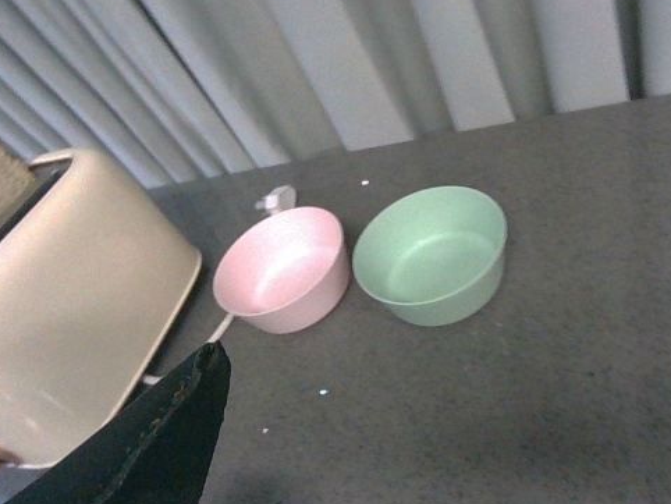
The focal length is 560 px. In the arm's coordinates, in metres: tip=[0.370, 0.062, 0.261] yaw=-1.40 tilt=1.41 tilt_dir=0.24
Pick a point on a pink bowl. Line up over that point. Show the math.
Pink bowl: at (284, 274)
Spot straight below the gripper: below the picture
Gap right in the picture ≈ -0.199 m
Gap up in the picture ≈ 0.298 m
Picture right, in the arm's axes = (cos(yaw), sin(yaw)) = (cos(-1.40), sin(-1.40)) = (0.170, -0.985)
Picture up, in the arm's axes = (-sin(yaw), cos(yaw)) = (0.985, 0.170)
Move = gap right × picture right + gap up × picture up = -0.199 × (0.170, -0.985) + 0.298 × (0.985, 0.170) = (0.260, 0.247) m
Target = tip + move = (0.370, 0.062) + (0.260, 0.247) = (0.630, 0.309) m
Length of the move = √(0.260² + 0.247²) = 0.359 m
Lined up to begin with (within 0.02 m)? 0.359 ≥ 0.02, so no
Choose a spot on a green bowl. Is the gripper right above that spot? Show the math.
Green bowl: at (429, 254)
Spot straight below the gripper: below the picture
Gap right in the picture ≈ -0.063 m
Gap up in the picture ≈ 0.278 m
Picture right, in the arm's axes = (cos(yaw), sin(yaw)) = (cos(-1.40), sin(-1.40)) = (0.170, -0.985)
Picture up, in the arm's axes = (-sin(yaw), cos(yaw)) = (0.985, 0.170)
Move = gap right × picture right + gap up × picture up = -0.063 × (0.170, -0.985) + 0.278 × (0.985, 0.170) = (0.263, 0.109) m
Target = tip + move = (0.370, 0.062) + (0.263, 0.109) = (0.633, 0.171) m
Length of the move = √(0.263² + 0.109²) = 0.285 m
Lined up (within 0.02 m)? 0.285 ≥ 0.02, so no
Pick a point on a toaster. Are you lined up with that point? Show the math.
Toaster: at (67, 295)
Spot straight below the gripper: below the picture
Gap right in the picture ≈ -0.319 m
Gap up in the picture ≈ 0.225 m
Picture right, in the arm's axes = (cos(yaw), sin(yaw)) = (cos(-1.40), sin(-1.40)) = (0.170, -0.985)
Picture up, in the arm's axes = (-sin(yaw), cos(yaw)) = (0.985, 0.170)
Move = gap right × picture right + gap up × picture up = -0.319 × (0.170, -0.985) + 0.225 × (0.985, 0.170) = (0.167, 0.352) m
Target = tip + move = (0.370, 0.062) + (0.167, 0.352) = (0.537, 0.414) m
Length of the move = √(0.167² + 0.352²) = 0.390 m
Lined up (within 0.02 m)? 0.390 ≥ 0.02, so no
